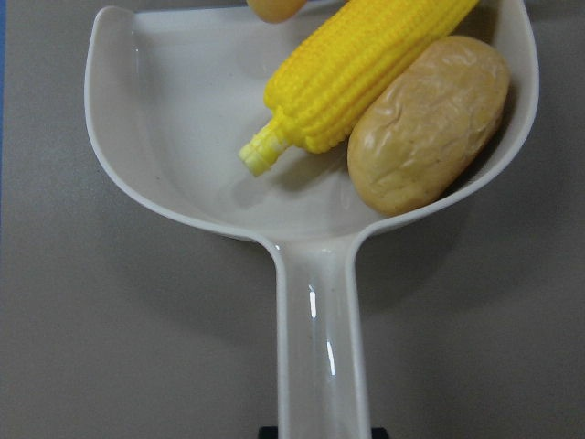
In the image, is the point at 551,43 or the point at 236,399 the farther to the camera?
the point at 551,43

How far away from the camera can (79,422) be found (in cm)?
22.6

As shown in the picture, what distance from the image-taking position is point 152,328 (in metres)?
0.233

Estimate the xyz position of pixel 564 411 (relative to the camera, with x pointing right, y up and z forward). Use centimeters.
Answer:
(13.4, -9.4, 20.9)

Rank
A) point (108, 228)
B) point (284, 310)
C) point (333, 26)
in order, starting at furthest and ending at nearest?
point (108, 228) > point (333, 26) > point (284, 310)

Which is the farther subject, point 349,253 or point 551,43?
point 551,43

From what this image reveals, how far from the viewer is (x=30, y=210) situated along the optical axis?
0.253 metres

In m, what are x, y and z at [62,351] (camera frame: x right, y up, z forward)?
(-0.127, -0.072, 0.234)

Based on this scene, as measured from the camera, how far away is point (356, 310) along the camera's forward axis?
15.7 cm

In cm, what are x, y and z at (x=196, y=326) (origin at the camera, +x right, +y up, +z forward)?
(-5.2, -5.7, 23.1)

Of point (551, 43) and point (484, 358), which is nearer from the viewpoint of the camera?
point (484, 358)

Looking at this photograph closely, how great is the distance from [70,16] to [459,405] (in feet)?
1.084

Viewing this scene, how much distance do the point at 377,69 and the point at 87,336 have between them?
20.8cm

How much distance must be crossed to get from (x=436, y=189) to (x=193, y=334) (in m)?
0.146

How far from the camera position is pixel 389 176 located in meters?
0.190

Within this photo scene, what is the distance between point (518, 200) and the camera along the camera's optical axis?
0.231 metres

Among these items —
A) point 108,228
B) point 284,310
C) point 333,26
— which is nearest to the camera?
point 284,310

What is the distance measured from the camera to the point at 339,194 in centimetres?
22.6

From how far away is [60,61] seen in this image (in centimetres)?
27.3

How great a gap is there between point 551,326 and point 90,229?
25.7 centimetres

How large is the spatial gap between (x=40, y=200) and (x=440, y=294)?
0.236 m

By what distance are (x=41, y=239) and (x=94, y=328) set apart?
0.063 meters

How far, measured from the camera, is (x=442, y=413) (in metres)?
0.212
